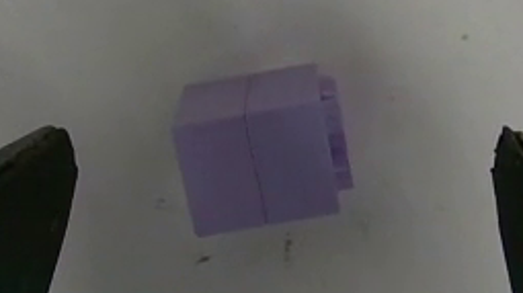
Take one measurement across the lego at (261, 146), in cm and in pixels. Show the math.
True size ≈ 4.0 cm
Opposite edges: (249, 76), (275, 221)
Apparent size = √((275 - 249)² + (221 - 76)²) = 147 px
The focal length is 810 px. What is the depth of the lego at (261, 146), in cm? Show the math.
Distance = focal length × true size / apparent size = 810 × 4.0 / 147 = 22.0 cm
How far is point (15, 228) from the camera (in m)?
0.122
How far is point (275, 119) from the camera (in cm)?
19.9
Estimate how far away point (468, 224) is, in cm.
24.3
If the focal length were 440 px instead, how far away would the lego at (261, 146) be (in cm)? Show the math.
Distance = focal length × true size / apparent size = 440 × 4.0 / 147 = 12.0 cm
